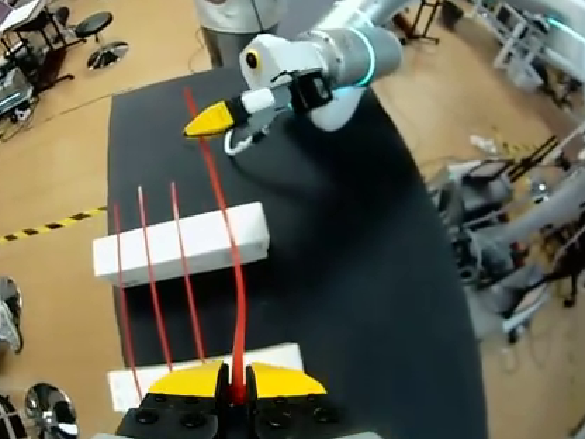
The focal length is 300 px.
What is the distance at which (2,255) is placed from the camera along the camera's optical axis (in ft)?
3.709

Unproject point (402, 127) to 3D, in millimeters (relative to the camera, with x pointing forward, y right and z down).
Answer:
(1729, 708, -575)

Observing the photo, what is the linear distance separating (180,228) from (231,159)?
0.768 feet

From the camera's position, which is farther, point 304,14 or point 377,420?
point 304,14

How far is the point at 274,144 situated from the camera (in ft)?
2.075

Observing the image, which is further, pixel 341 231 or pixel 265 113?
pixel 341 231

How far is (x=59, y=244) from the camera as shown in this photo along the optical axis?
3.994 ft

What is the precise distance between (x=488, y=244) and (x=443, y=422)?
3.137 ft

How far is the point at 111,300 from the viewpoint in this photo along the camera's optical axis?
1157mm

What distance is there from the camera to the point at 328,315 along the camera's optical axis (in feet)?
1.659

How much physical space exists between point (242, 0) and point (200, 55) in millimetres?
1304

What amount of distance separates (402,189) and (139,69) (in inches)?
78.62

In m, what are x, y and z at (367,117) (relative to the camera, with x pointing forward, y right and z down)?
(0.694, 0.192, -0.250)

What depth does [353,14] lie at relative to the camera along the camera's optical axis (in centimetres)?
39.7

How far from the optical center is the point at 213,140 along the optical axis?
2.042ft

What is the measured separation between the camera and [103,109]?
1581mm

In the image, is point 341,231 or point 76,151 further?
point 76,151
